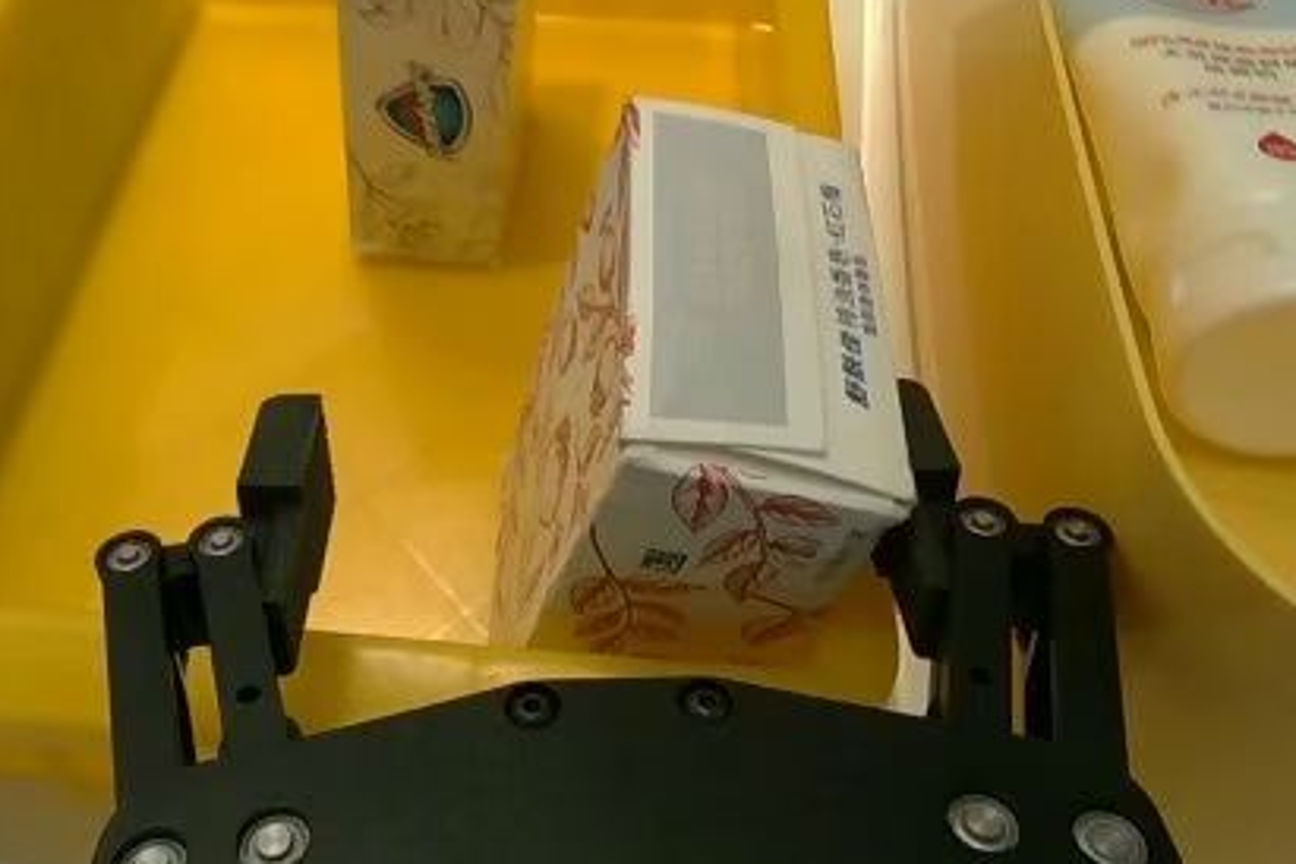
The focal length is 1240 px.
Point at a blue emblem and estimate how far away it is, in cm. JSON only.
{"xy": [430, 111], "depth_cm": 24.1}
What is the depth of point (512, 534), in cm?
21.2
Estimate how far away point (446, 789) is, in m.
0.109
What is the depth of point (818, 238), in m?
0.159
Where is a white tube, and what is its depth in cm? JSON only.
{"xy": [1234, 178], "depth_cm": 24.4}
